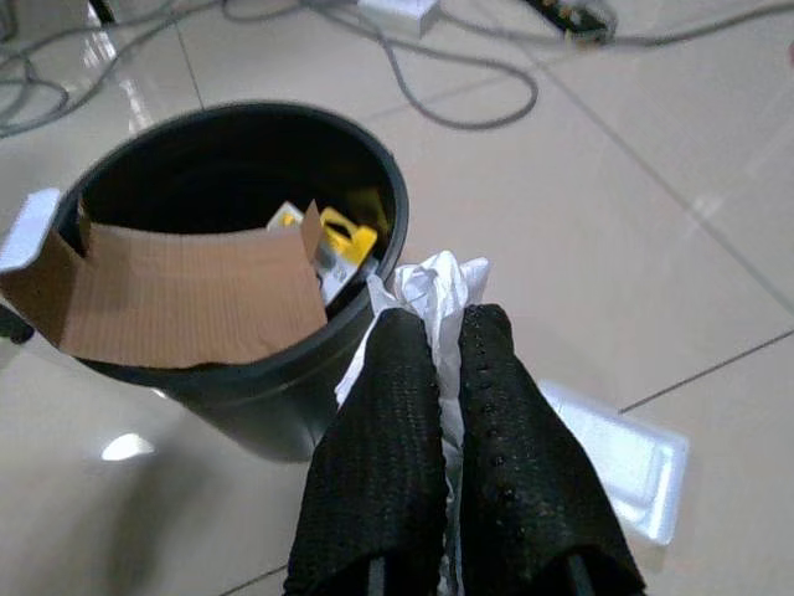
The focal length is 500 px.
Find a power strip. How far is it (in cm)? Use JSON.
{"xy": [403, 19], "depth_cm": 91.9}
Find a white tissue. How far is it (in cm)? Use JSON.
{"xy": [437, 288], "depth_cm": 9.3}
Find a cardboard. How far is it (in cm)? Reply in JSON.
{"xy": [161, 301], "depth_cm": 35.2}
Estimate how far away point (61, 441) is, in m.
0.556
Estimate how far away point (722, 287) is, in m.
0.617
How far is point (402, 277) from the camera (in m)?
0.097
